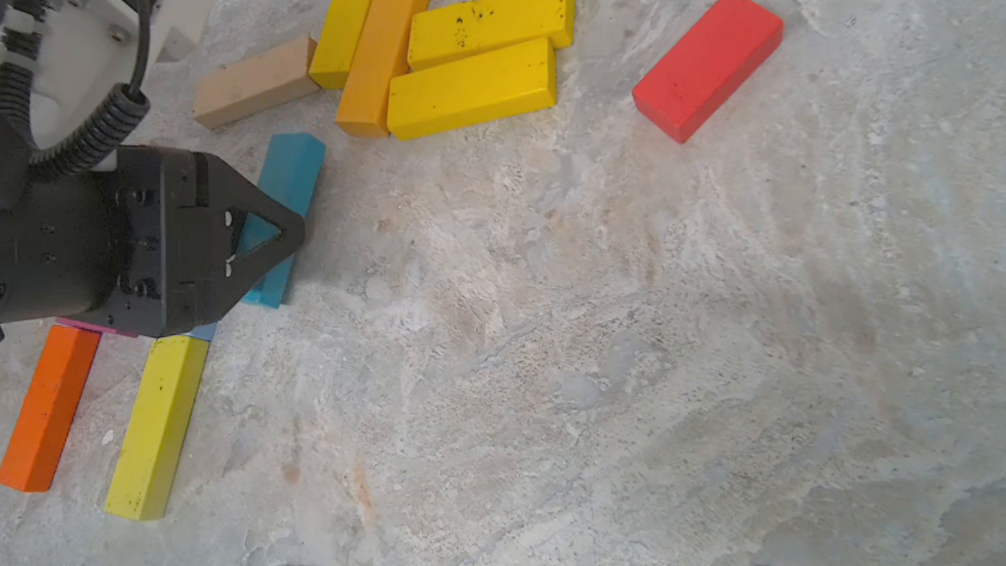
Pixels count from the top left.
Tell me how wide the red block at pixel column 725, row 46 is. Roughly is fine. Tell me briefly.
Something like 3 centimetres.
How far is the red block at pixel column 725, row 46 from where the picture was taken? Roughly is fine. Answer in a sentence.
The depth is 25 centimetres.
how long the red block at pixel column 725, row 46 in real life
Roughly is fine. Tell me briefly.
Around 6 centimetres long.
